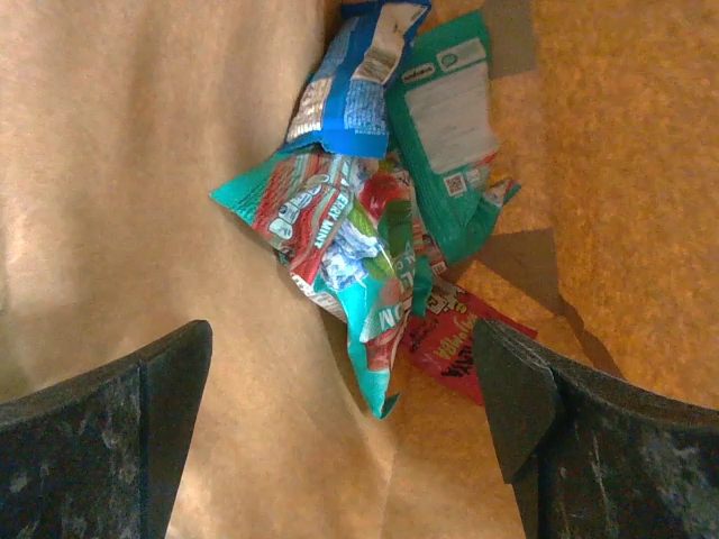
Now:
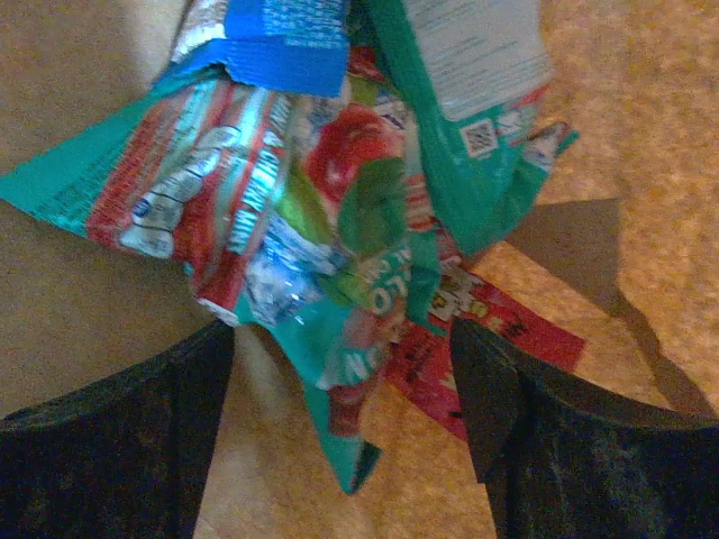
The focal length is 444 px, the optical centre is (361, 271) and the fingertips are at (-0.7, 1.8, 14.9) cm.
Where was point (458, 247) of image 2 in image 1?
[443, 255]
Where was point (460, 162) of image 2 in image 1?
[443, 199]
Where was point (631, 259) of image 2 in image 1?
[564, 270]
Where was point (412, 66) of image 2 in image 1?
[414, 141]
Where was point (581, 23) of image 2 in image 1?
[517, 118]
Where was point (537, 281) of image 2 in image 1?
[502, 290]
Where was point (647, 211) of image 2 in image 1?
[568, 235]
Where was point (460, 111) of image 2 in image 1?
[443, 168]
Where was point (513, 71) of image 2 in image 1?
[475, 145]
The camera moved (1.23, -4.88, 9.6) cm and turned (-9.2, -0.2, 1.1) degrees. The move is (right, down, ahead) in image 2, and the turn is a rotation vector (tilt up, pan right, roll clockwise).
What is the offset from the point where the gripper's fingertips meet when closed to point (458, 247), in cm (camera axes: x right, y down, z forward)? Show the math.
In image 1: (443, 255)
Lens distortion: small
With the camera's turn undone = (443, 255) rotated by (9.2, 0.2, -1.1) degrees = (445, 181)
Shift in y = 181 - 247 = -66 px
Pixels from centre = 181 - 271 = -90 px
Depth = (focal length · move down - pixels from centre · move ahead) / shift = (444 · (-4.88) - (-90) · 9.6) / (-66) = (-2166.72 - (-864)) / (-66) = -1302.72 / (-66) = 19.7 cm
Right of the camera = (x - centre x) · depth / focal length = (458 - 361) · 19.7 / 444 = 4.3 cm
Down from the camera = (y - centre y) · depth / focal length = (247 - 271) · 19.7 / 444 = -1.1 cm
Offset = (right, down, depth) - fingertips = (4.3, -1.1, 19.7) - (-0.7, 1.8, 14.9) = (5.0, -2.9, 4.8) cm
Between the fingers? no
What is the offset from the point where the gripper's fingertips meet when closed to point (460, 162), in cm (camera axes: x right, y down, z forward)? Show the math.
In image 1: (443, 199)
Lens distortion: small
With the camera's turn undone = (443, 199) rotated by (9.2, 0.2, -1.1) degrees = (446, 121)
Shift in y = 121 - 162 = -41 px
Pixels from centre = 121 - 271 = -150 px
Depth = (focal length · move down - pixels from centre · move ahead) / shift = (444 · (-4.88) - (-150) · 9.6) / (-41) = (-2166.72 - (-1440)) / (-41) = -726.72 / (-41) = 17.7 cm
Right of the camera = (x - centre x) · depth / focal length = (460 - 361) · 17.7 / 444 = 3.9 cm
Down from the camera = (y - centre y) · depth / focal length = (162 - 271) · 17.7 / 444 = -4.3 cm
Offset = (right, down, depth) - fingertips = (3.9, -4.3, 17.7) - (-0.7, 1.8, 14.9) = (4.6, -6.1, 2.8) cm
Between the fingers? no
